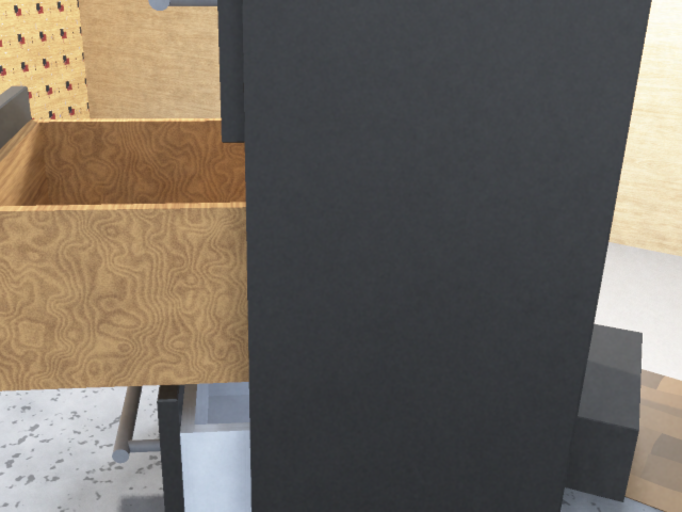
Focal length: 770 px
the surface at 292,432 camera depth (metres): 0.447
depth reading for the surface at 285,398 (metres): 0.437
the surface at 449,149 observed depth (metres): 0.392
deeper object, the surface at 262,45 vs the surface at 195,476: surface at 195,476
real distance the surface at 285,398 to the surface at 166,276 (metres): 0.096
the surface at 166,276 camera range (metres): 0.412
the surface at 468,28 camera distance (metres): 0.370
